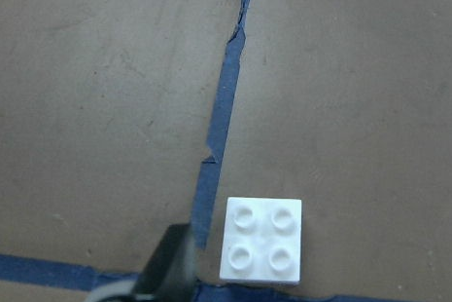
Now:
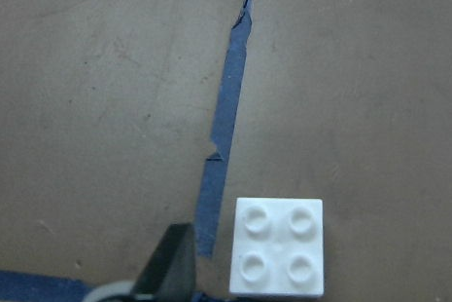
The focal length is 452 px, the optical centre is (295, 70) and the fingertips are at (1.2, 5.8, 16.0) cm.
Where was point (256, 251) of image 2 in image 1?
[243, 243]
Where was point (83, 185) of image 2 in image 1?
[93, 184]
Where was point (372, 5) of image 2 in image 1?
[355, 22]
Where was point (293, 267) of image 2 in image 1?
[274, 257]
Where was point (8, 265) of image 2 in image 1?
[28, 253]
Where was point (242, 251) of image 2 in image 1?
[231, 244]
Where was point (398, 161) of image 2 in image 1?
[371, 166]
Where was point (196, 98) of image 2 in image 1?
[194, 107]
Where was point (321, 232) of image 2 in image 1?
[299, 228]
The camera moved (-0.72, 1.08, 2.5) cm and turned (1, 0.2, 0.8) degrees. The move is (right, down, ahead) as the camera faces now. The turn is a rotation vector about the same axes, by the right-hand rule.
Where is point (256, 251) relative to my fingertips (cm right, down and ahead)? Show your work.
Match in image 1: (243, 243)
Lens distortion: small
Without the rotation = (243, 243) rotated by (-1, -0.2, -0.8) degrees = (244, 253)
Shift in x = 244 − 256 = -12 px
Pixels from centre = 244 − 295 = -51 px
Depth = (focal length × move right − pixels from centre × move ahead) / shift = (452 × (-0.72) − (-51) × 2.5) / (-12) = (-325.44 − (-127.5)) / (-12) = -197.94 / (-12) = 16.5 cm
Right of the camera = (x − centre x) × depth / focal length = (256 − 295) × 16.5 / 452 = -1.4 cm
Down from the camera = (y − centre y) × depth / focal length = (251 − 70) × 16.5 / 452 = 6.6 cm
From the fingertips = (right, down, depth) − fingertips = (-1.4, 6.6, 16.5) − (1.2, 5.8, 16.0) = (-2.6, 0.8, 0.5) cm
Between the fingers? maybe
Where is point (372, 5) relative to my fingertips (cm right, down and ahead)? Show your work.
Match in image 1: (355, 22)
Lens distortion: small
Without the rotation = (355, 22) rotated by (-1, -0.2, -0.8) degrees = (353, 29)
Shift in y = 29 − 5 = 24 px
Pixels from centre = 29 − 70 = -41 px
Depth = (focal length × move down − pixels from centre × move ahead) / shift = (452 × 1.08 − (-41) × 2.5) / 24 = (488.16 − (-102.5)) / 24 = 590.66 / 24 = 24.6 cm
Right of the camera = (x − centre x) × depth / focal length = (372 − 295) × 24.6 / 452 = 4.2 cm
Down from the camera = (y − centre y) × depth / focal length = (5 − 70) × 24.6 / 452 = -3.5 cm
From the fingertips = (right, down, depth) − fingertips = (4.2, -3.5, 24.6) − (1.2, 5.8, 16.0) = (3.0, -9.3, 8.6) cm
Between the fingers? no
